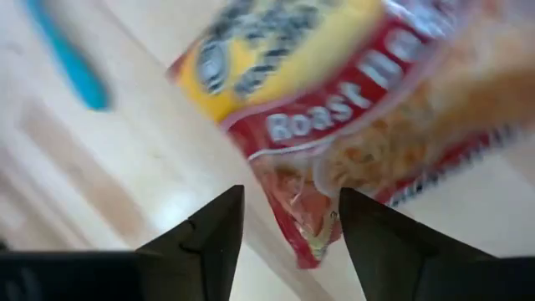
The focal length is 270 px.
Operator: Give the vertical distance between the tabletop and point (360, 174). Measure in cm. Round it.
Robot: 3 cm
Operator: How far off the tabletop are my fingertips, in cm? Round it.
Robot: 4 cm
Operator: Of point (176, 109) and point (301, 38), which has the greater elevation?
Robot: point (301, 38)
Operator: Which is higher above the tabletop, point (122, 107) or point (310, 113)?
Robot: point (310, 113)
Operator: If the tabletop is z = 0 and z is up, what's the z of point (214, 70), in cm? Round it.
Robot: 4 cm
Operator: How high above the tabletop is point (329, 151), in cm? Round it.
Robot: 4 cm
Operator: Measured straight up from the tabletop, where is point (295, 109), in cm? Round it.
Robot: 4 cm
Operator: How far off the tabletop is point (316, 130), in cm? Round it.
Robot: 4 cm
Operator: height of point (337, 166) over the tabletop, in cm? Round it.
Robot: 4 cm
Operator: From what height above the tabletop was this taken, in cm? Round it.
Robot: 13 cm
